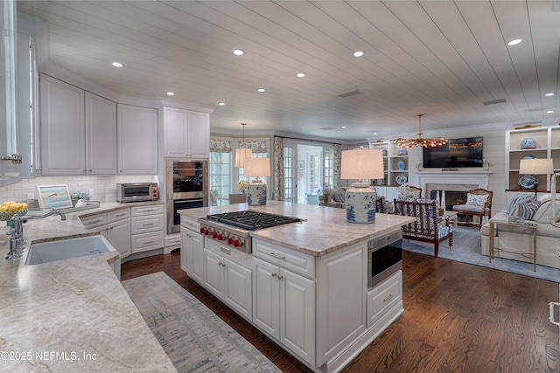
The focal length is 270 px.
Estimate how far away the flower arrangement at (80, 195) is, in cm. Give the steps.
Opposite edges: (70, 195), (89, 195)
True size ≈ 26.0 cm
Size in the image = 89 − 70 = 19 px
Depth = focal length × true size ÷ size in the image = 270 × 26.0 ÷ 19 = 369.5 cm
